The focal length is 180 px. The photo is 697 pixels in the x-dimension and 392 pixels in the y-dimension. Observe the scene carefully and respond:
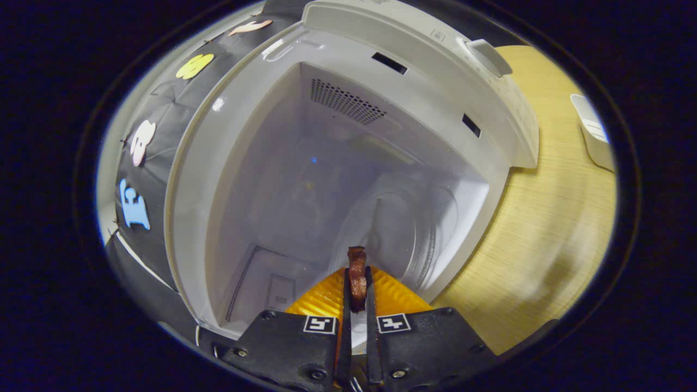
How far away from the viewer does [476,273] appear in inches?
5.42

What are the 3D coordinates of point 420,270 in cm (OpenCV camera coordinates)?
(7.1, 8.4, 15.8)

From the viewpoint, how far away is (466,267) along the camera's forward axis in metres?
0.155

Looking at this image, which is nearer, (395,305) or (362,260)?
(395,305)

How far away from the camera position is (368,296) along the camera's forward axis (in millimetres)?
94

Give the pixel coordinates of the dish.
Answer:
(593, 136)

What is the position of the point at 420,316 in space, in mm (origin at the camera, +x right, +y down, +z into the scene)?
(34, 65, 62)

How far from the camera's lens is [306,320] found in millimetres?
60

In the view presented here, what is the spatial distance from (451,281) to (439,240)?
67mm

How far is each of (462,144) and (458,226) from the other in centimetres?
9.1

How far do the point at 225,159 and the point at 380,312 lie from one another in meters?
0.120

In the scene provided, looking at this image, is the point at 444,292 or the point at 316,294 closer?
the point at 316,294

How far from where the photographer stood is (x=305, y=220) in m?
0.341

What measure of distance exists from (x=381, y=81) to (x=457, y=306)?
0.246m

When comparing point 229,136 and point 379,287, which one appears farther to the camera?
point 379,287

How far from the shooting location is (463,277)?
0.149 metres

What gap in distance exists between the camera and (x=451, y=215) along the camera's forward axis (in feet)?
0.529

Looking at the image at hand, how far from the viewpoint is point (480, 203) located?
13.6cm
